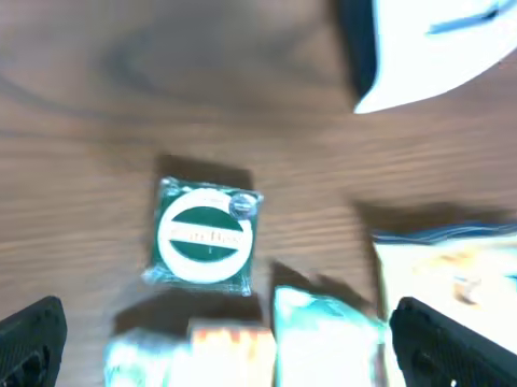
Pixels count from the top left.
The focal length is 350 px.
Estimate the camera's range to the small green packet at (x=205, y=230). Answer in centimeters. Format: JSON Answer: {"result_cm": 21.4}
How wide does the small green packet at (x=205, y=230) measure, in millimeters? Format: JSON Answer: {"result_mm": 61}
